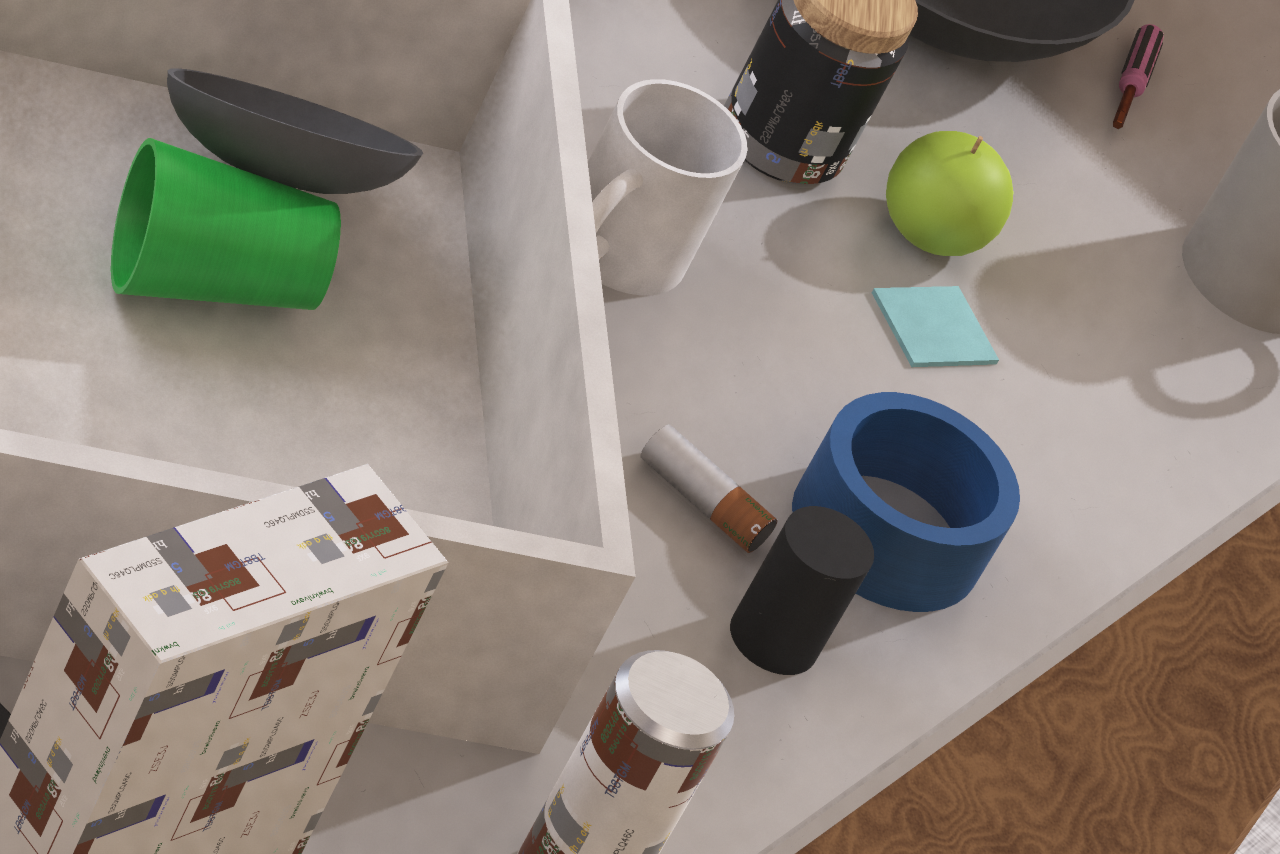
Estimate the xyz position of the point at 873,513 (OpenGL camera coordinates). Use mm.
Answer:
(109, -40, -2381)

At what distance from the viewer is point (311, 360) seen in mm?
2380

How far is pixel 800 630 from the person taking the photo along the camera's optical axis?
2.33 metres

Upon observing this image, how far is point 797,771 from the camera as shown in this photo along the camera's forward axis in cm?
231.4

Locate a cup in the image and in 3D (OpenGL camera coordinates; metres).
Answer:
(220, 234), at (-0.191, 0.088, -2.328)

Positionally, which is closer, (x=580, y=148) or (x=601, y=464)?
(x=601, y=464)

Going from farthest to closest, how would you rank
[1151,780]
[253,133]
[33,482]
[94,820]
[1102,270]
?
[1151,780]
[1102,270]
[253,133]
[33,482]
[94,820]

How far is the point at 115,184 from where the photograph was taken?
2.42m

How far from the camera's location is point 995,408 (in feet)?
8.34

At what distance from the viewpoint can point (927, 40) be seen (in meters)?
2.70

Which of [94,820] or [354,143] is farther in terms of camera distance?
[354,143]

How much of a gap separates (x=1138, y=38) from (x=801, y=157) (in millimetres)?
287

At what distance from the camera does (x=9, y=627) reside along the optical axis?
2173mm

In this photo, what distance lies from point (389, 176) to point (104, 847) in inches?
18.55

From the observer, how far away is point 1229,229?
2645mm

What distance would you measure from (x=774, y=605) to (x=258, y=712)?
39.0 centimetres

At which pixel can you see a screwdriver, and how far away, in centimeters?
[1138,68], 276.2 centimeters

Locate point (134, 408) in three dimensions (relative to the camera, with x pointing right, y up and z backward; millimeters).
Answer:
(-229, 8, -2315)

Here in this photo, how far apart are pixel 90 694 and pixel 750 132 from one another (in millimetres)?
733
